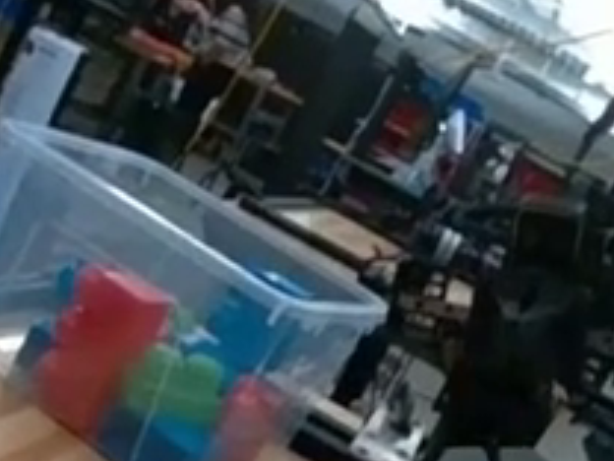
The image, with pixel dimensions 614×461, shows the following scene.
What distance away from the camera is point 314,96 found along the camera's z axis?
5.151 metres

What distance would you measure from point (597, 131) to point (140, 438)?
175.31 inches

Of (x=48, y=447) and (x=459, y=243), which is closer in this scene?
(x=48, y=447)

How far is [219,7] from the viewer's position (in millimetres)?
5276

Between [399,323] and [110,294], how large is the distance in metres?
0.191

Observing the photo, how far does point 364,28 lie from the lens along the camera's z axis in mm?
5110

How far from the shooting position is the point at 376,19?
5.097 m

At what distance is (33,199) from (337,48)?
15.149 feet

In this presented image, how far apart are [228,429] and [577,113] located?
4.532 metres

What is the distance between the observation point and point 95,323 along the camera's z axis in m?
0.612

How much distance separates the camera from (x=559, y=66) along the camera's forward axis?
191.10 inches

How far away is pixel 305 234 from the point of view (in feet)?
6.318

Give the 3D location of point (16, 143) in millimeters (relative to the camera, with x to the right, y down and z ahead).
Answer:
(-181, -53, 634)

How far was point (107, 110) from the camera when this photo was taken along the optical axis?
17.675ft

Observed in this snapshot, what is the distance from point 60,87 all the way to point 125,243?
220.9 centimetres

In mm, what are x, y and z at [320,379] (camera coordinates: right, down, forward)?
(10, 104, 659)

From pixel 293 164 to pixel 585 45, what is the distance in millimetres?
1620

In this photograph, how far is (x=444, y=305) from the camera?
0.623 m

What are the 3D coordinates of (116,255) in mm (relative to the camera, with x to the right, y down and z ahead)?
(-115, 17, 607)
